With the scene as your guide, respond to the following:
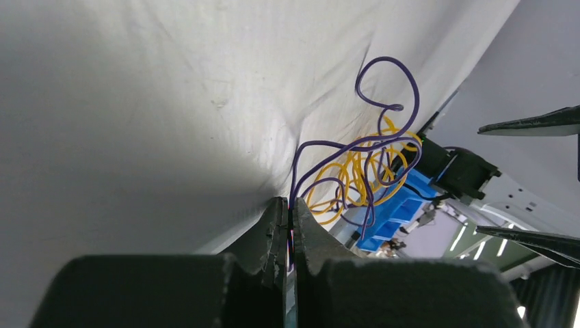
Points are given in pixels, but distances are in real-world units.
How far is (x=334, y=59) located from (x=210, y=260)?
97 mm

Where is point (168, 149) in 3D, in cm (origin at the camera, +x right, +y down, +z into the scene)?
(-2.8, -0.3, 6.7)

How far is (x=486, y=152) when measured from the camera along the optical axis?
81.1cm

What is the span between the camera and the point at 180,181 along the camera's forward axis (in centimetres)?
7.8

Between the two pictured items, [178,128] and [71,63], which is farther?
[178,128]

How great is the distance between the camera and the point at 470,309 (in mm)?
27

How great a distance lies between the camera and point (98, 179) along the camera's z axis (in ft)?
0.18

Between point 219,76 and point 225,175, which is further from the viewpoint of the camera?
point 225,175

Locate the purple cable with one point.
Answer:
(386, 59)

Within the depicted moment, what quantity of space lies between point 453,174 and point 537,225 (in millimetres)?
141

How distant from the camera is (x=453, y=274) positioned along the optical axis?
29mm

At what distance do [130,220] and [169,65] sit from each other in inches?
1.56

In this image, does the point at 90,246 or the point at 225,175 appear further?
the point at 225,175

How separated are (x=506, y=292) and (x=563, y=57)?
32.21 inches

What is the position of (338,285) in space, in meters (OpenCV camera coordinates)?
(0.005, 0.012, 0.029)

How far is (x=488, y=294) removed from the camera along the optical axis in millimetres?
28

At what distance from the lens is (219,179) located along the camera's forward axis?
9.5 centimetres

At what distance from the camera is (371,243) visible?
1246 mm
